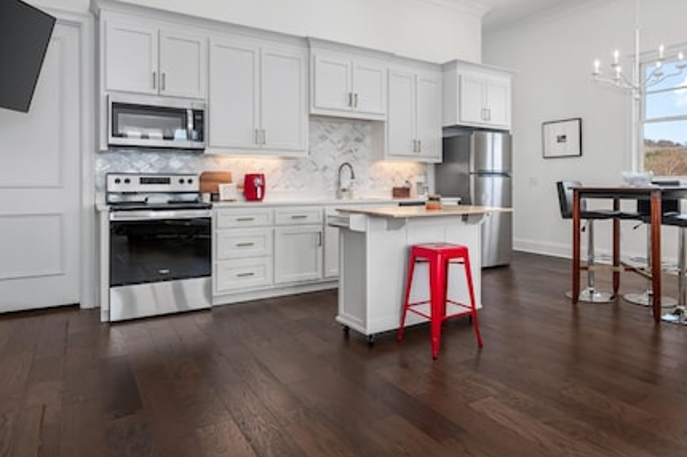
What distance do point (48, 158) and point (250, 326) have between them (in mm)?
2185

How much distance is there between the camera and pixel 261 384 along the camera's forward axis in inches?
107

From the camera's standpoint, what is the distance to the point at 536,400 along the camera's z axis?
2384mm

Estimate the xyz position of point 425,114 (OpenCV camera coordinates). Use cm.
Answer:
(101, -140, 570)

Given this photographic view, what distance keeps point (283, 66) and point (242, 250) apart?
1843 millimetres

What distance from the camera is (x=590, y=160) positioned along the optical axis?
20.1ft

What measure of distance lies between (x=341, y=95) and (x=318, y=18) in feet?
3.19

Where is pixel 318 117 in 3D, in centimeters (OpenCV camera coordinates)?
(-26, -124, 530)

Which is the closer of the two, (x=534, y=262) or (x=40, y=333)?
(x=40, y=333)

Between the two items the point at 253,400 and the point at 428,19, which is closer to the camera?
the point at 253,400

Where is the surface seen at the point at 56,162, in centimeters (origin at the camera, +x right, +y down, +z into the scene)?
(-233, -56, 420)

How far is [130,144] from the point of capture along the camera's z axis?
4.13 meters

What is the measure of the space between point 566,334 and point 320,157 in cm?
315

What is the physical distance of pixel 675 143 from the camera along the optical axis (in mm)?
5247

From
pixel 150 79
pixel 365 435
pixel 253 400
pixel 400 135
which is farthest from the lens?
pixel 400 135

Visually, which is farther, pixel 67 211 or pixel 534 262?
pixel 534 262

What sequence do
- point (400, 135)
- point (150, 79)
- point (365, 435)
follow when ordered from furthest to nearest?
point (400, 135), point (150, 79), point (365, 435)

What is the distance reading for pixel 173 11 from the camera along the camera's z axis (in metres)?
4.14

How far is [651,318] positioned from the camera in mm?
3640

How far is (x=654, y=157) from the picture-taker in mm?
5477

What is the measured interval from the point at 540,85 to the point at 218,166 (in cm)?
481

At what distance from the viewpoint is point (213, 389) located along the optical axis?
2.68 m

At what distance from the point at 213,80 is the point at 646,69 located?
16.6 feet
